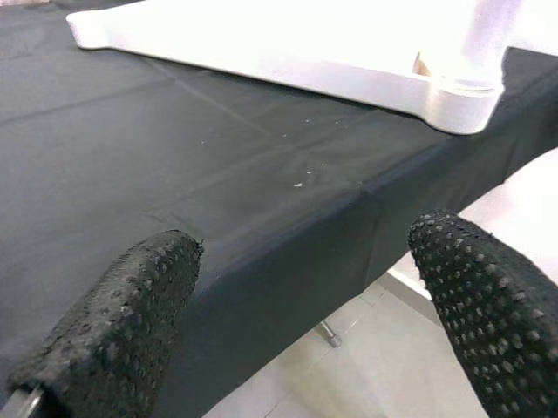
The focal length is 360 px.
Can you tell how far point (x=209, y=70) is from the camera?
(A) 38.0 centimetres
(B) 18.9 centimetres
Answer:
A
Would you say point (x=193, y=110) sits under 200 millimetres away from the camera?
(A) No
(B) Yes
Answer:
A
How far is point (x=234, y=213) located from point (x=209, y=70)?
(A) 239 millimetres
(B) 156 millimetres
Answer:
A
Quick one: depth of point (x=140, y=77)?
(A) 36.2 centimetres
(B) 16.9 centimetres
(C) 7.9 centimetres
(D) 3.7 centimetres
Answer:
A
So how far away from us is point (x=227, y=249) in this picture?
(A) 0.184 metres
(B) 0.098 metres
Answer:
A
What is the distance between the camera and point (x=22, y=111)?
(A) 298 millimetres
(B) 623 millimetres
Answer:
A
